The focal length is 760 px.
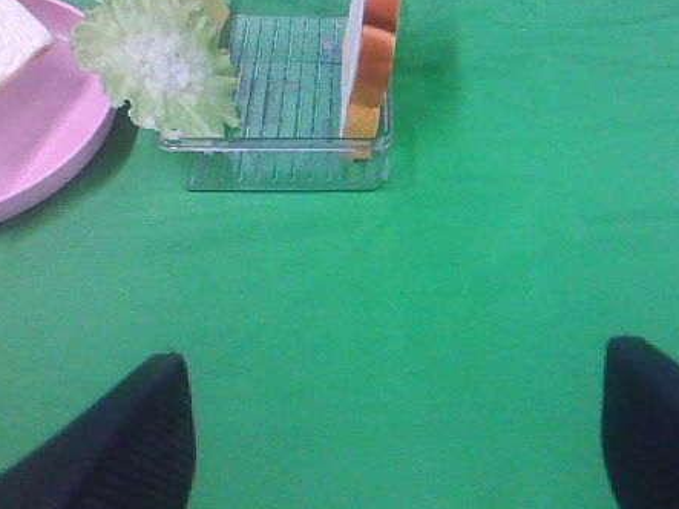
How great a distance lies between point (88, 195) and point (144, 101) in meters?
0.076

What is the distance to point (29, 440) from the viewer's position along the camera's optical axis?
0.375 meters

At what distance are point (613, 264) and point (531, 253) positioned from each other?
1.80 inches

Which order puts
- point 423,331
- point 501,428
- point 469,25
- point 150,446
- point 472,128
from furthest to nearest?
point 469,25 → point 472,128 → point 423,331 → point 501,428 → point 150,446

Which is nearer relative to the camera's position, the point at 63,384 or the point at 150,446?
the point at 150,446

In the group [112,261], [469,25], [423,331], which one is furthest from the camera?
[469,25]

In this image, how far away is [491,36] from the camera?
1.783 ft

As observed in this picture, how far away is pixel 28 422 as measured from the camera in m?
0.381

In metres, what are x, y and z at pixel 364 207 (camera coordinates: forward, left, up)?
(0.451, -0.014, 0.028)

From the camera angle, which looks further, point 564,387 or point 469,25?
point 469,25

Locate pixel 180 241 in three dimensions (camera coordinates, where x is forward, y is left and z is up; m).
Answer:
(0.441, 0.090, 0.008)

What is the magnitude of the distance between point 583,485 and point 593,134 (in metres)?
0.231

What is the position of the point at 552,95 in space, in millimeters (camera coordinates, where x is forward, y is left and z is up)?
(504, -144, 107)

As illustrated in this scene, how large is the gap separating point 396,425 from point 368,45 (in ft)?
0.642

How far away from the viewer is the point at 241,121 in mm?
498

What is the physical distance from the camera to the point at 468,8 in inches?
22.20

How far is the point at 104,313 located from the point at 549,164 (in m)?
0.272

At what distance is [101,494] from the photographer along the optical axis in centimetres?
8.9

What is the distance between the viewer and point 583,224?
43.8cm

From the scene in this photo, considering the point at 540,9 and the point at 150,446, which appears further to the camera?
the point at 540,9

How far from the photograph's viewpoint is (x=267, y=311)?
16.17 inches

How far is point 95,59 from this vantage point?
418 millimetres

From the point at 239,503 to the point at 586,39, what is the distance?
39.3 centimetres
